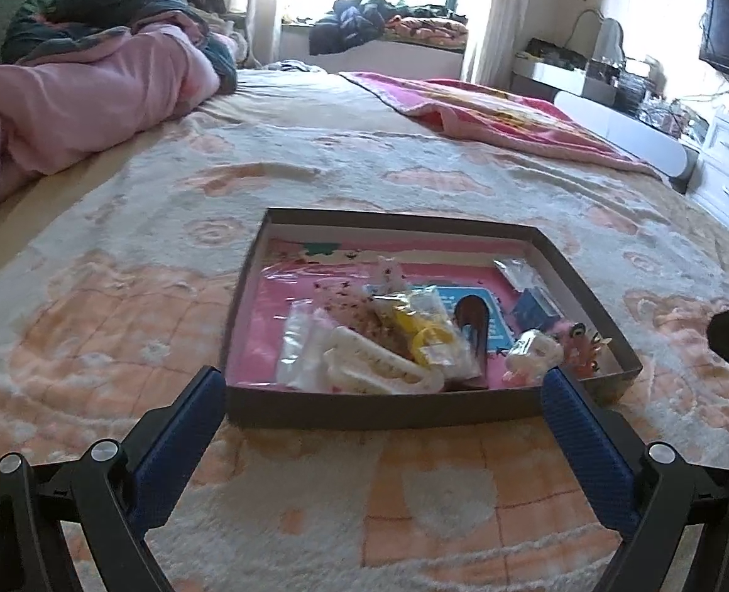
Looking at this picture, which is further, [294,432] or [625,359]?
[625,359]

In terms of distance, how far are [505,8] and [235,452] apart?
314.7cm

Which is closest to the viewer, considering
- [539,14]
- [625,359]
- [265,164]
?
[625,359]

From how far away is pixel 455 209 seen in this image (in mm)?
513

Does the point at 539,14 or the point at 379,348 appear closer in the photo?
the point at 379,348

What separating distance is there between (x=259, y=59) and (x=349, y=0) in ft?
2.853

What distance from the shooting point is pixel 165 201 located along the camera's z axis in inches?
17.48

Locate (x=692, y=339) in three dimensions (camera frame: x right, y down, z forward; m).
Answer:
(0.375, 0.060, 0.325)

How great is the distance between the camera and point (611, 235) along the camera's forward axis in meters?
0.516

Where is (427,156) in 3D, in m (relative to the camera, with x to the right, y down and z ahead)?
(0.114, -0.252, 0.664)

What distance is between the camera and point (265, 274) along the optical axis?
1.145ft

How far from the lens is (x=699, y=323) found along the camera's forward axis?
353mm

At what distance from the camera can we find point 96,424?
0.198 meters

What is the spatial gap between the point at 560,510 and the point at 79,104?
0.802 metres

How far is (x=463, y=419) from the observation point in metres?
0.235

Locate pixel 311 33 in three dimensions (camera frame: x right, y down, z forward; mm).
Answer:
(-399, -1843, 2269)

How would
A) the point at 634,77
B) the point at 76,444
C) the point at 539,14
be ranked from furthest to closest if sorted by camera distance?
1. the point at 539,14
2. the point at 634,77
3. the point at 76,444

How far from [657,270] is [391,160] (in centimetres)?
46.6

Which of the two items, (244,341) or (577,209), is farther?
(577,209)

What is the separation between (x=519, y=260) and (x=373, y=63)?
262.0cm

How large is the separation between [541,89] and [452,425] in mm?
2877

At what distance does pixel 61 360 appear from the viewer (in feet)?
0.757

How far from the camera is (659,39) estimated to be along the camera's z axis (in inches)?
57.35
